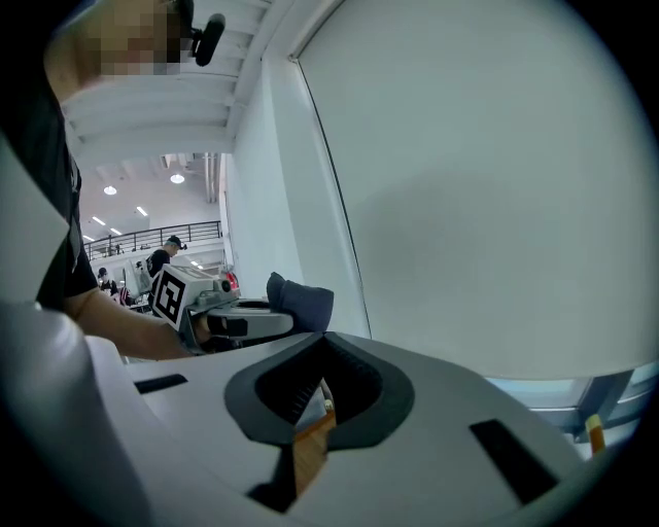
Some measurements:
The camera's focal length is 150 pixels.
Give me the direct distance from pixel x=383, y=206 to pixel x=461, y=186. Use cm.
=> 23.3cm
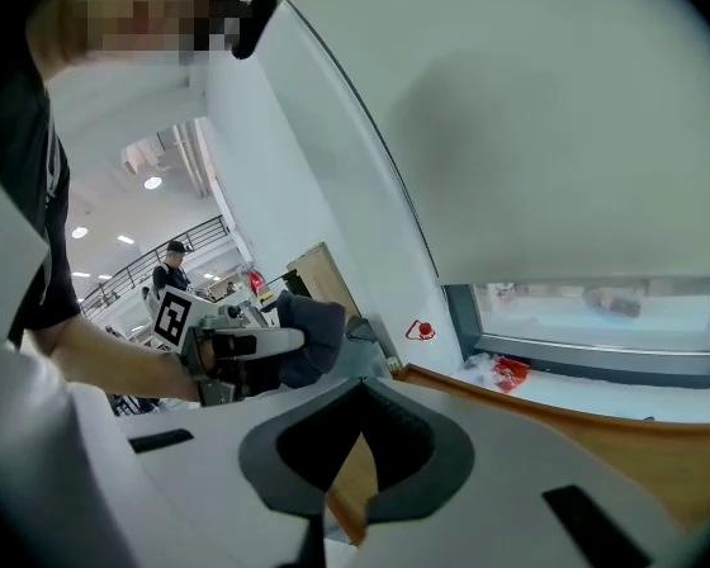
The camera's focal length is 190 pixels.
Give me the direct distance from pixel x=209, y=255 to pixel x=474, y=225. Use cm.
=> 665.7cm
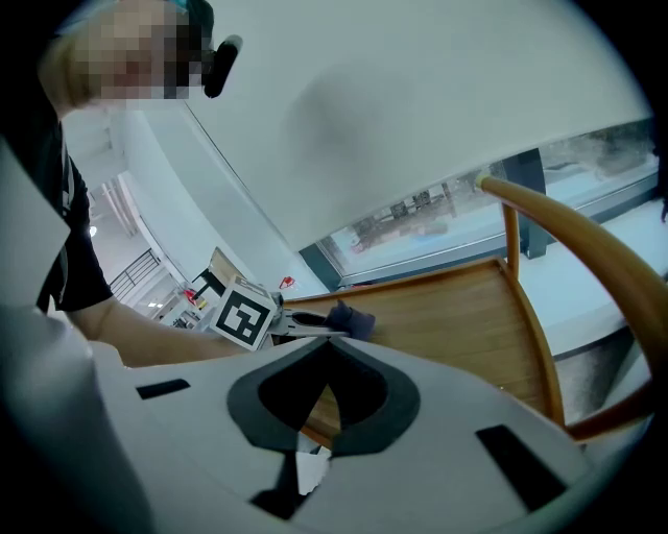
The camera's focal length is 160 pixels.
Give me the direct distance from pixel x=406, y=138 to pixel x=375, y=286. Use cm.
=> 36.4cm
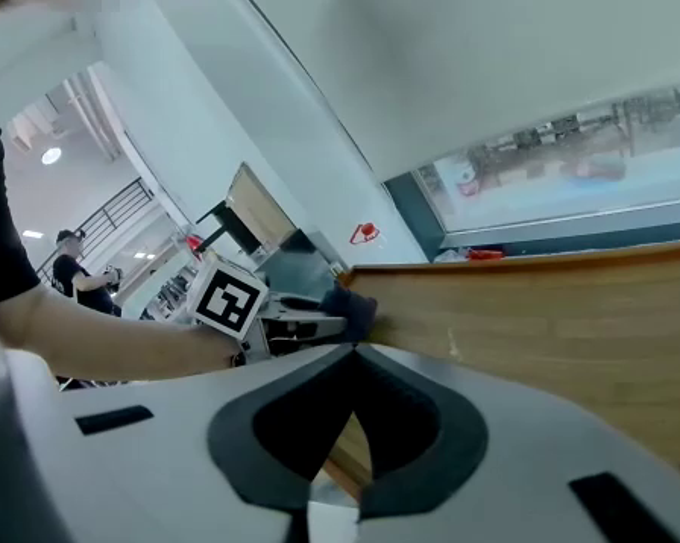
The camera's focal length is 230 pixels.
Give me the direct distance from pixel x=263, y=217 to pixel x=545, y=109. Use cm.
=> 70.0cm
